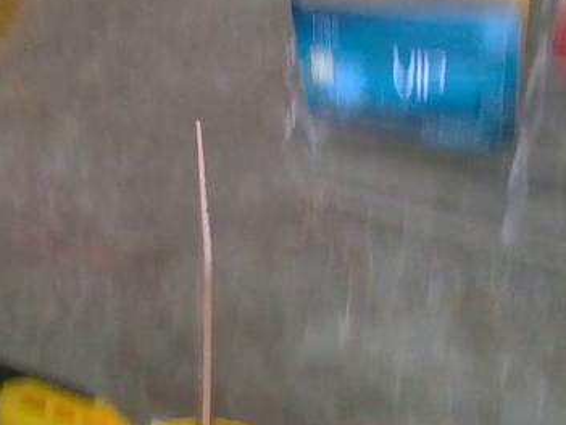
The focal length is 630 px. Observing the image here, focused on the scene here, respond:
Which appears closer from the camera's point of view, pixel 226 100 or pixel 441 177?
pixel 441 177

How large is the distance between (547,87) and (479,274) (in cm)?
7.5

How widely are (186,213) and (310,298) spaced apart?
88 millimetres

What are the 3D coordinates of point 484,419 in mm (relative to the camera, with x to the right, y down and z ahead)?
(73, 76, 239)

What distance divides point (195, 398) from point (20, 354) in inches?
4.63

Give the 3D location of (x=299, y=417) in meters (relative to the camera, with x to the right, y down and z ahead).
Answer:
(0.006, 0.086, 0.265)

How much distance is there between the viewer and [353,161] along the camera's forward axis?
12.03 inches

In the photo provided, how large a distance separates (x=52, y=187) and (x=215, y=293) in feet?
0.481

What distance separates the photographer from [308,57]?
271mm

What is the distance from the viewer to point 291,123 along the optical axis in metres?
0.330

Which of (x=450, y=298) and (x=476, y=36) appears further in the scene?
(x=450, y=298)

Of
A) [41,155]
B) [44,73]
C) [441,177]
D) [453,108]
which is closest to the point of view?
[453,108]

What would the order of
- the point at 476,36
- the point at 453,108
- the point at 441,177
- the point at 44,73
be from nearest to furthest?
the point at 476,36 → the point at 453,108 → the point at 441,177 → the point at 44,73

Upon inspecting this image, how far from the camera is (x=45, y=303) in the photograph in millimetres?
345

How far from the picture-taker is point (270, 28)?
365 millimetres

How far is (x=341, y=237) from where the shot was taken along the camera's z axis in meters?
0.292

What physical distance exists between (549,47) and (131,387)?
0.230 m

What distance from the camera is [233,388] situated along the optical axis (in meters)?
0.281

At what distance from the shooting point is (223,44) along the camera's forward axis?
1.230 feet

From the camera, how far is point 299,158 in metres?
0.319

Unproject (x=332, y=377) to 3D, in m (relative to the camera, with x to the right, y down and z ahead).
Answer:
(0.020, 0.069, 0.266)

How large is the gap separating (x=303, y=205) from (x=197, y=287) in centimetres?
6.6
